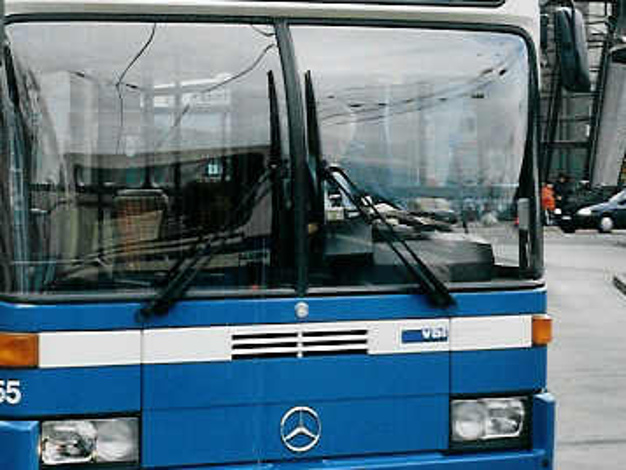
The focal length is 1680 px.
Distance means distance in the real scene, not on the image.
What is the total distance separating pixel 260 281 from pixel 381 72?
1.00m

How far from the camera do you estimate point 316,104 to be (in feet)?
21.8

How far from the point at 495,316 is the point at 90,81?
75.4 inches

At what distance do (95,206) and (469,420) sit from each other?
5.81 ft

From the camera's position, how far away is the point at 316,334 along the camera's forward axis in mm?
6572

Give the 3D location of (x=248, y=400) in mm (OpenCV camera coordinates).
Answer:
(-250, 635, 6484)

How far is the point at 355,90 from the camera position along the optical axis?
6.73 m

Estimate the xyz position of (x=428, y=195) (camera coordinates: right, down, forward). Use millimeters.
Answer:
(462, -159, 6830)

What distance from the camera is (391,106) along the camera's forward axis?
6776 millimetres

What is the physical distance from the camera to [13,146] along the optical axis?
6315mm

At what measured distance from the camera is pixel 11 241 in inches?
248

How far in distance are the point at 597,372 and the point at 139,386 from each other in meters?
9.21

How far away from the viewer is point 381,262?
6749 millimetres

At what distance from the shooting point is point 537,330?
7.05 meters

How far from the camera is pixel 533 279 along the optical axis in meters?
7.06

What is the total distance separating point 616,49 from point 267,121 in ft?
4.58

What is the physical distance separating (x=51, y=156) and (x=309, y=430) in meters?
1.45

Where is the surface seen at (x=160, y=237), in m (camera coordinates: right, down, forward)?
(-0.58, 0.01, 6.41)
